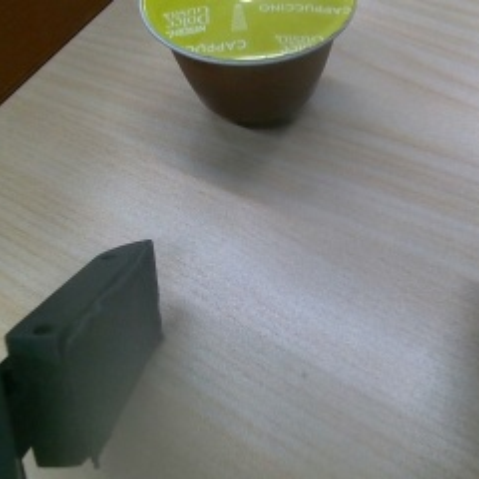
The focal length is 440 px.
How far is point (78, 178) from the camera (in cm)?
12.9
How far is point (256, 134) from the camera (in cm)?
13.6
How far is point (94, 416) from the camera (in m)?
0.066
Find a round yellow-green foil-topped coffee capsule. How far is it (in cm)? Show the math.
Pixel: (218, 30)
Opposite edges: (152, 31), (338, 31)
Size in pixels = 338 - 152 = 186 px
Physical size: about 4.3 cm
Depth = focal length * physical size / size in pixels = 440 * 4.3 / 186 = 10.2 cm
